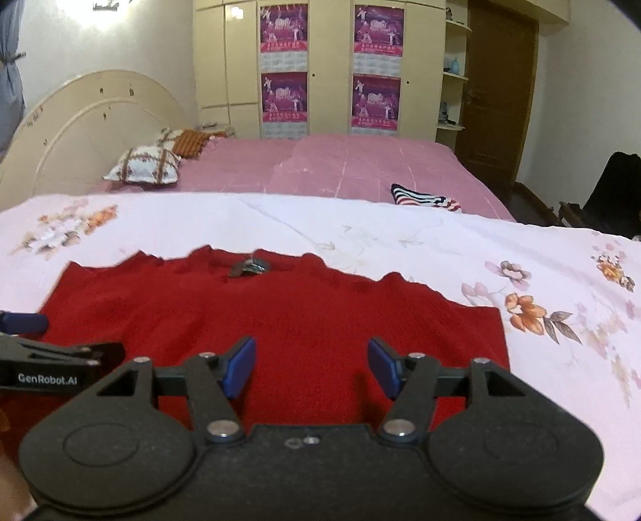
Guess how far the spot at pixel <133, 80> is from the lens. 1.27 metres
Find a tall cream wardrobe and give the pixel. <240, 72>
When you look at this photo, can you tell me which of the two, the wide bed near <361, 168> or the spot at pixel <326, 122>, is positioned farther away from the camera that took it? The spot at pixel <326, 122>
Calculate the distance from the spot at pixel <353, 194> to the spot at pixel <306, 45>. 1.74 metres
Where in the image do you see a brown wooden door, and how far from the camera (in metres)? <501, 92>, 2.08 metres
